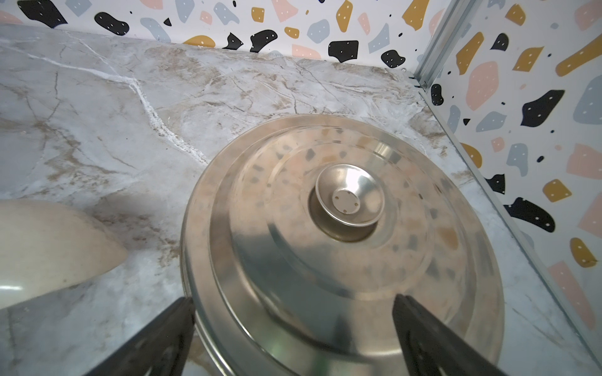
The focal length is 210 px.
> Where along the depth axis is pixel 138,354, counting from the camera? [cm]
approximately 6.3 centimetres
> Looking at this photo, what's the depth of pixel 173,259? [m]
approximately 0.151 metres
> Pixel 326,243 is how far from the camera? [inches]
approximately 6.2 inches
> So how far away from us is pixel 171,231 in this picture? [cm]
approximately 16.3 centimetres
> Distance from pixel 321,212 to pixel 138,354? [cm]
approximately 12.6 centimetres
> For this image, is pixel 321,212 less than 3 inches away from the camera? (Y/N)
N
